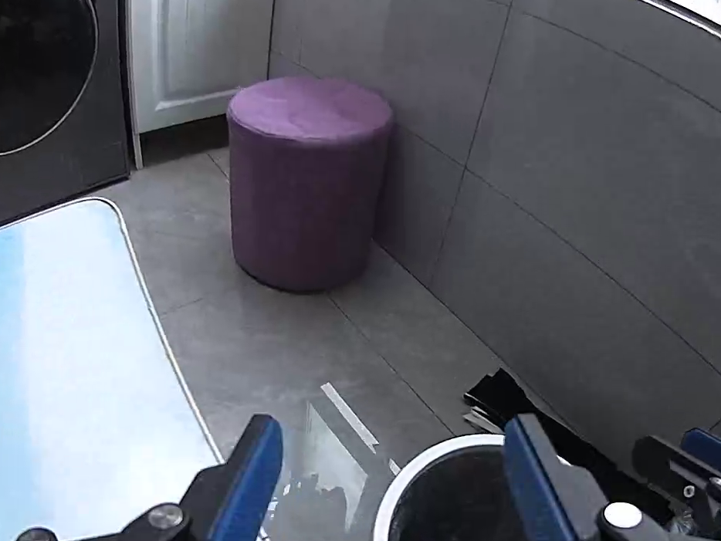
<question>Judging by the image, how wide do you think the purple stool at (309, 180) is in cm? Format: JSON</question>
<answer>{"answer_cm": 29.0}</answer>
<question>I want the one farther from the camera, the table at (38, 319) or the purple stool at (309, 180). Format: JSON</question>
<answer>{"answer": "purple stool"}</answer>
